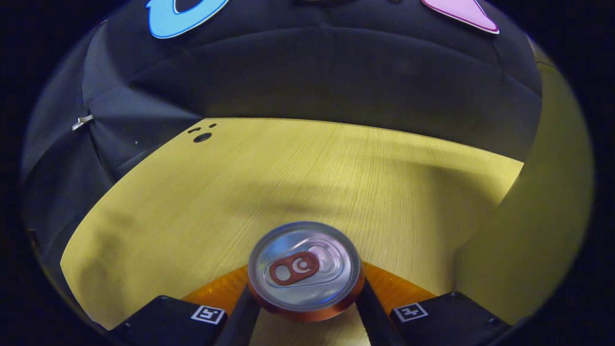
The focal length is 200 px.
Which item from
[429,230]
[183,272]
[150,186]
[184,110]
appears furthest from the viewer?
[184,110]

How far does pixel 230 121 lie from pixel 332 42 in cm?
38.5

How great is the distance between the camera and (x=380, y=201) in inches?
9.83

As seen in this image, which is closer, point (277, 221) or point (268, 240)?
point (268, 240)

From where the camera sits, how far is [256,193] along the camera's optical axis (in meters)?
0.278

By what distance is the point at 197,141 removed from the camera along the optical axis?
0.445 meters

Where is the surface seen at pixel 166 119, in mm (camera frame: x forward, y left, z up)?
(522, 493, 224)

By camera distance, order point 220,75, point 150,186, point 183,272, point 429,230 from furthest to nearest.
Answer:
point 220,75 > point 150,186 > point 429,230 > point 183,272

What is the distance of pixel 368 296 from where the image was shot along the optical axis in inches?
3.33

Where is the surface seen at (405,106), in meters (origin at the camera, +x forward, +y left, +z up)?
(0.331, -0.196, 0.154)

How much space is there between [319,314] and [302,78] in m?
0.413

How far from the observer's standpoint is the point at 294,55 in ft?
1.005

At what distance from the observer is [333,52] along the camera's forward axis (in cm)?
28.2

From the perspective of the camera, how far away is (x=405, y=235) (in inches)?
7.89

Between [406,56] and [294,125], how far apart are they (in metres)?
0.308

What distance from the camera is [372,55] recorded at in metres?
0.262

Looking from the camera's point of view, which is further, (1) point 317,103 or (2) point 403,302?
(1) point 317,103

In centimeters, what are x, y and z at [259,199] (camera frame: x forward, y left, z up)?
(26.7, 6.8, -4.3)

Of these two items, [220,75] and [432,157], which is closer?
[432,157]

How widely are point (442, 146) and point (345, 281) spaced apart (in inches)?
16.18

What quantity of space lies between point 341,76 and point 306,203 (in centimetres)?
27.3

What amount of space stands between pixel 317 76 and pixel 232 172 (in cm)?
26.3

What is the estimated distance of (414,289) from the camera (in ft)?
0.265
